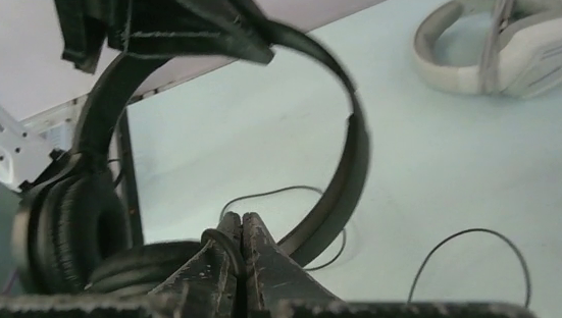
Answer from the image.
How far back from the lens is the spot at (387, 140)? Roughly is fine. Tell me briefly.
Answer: I'd estimate 0.59 m.
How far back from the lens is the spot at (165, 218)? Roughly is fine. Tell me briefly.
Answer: I'd estimate 0.58 m.
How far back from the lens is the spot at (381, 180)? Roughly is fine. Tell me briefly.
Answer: I'd estimate 0.55 m.
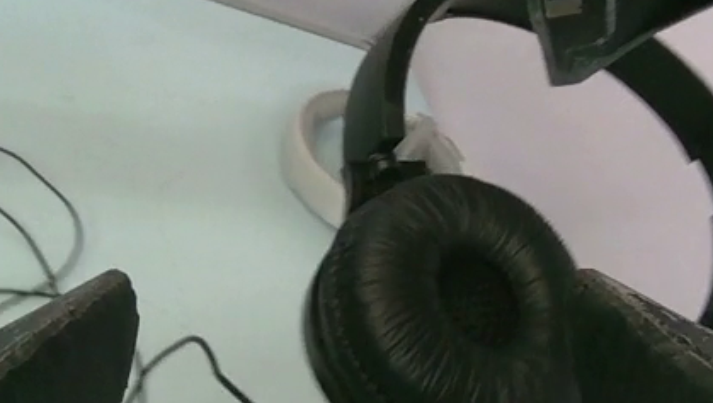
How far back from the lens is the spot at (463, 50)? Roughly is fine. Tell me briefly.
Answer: I'd estimate 0.91 m.
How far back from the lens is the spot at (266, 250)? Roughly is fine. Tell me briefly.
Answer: I'd estimate 0.63 m.
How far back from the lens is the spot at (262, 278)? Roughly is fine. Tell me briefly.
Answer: I'd estimate 0.61 m.
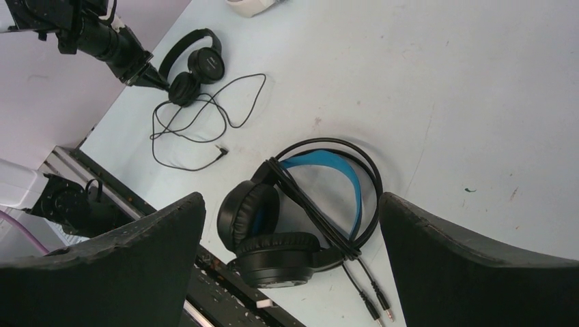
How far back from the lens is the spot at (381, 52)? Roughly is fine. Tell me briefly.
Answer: I'd estimate 0.49 m.
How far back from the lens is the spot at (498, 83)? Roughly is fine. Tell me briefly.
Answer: I'd estimate 0.41 m.
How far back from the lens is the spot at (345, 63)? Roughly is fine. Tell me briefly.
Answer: I'd estimate 0.51 m.
